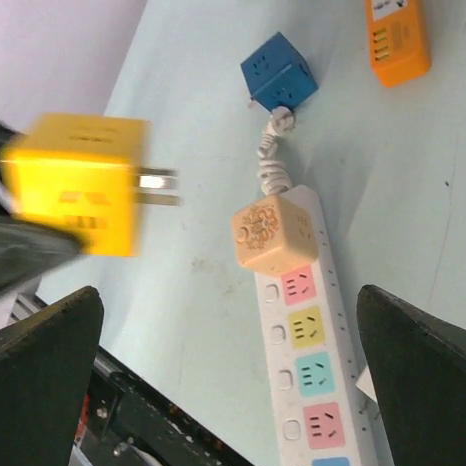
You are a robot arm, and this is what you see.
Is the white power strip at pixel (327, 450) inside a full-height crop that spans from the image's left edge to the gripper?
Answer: No
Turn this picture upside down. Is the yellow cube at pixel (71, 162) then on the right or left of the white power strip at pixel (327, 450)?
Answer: Right
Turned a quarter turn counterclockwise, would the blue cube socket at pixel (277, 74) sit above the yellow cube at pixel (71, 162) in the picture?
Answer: Yes
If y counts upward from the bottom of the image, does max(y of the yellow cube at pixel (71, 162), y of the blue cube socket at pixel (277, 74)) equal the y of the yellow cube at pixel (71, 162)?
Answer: No
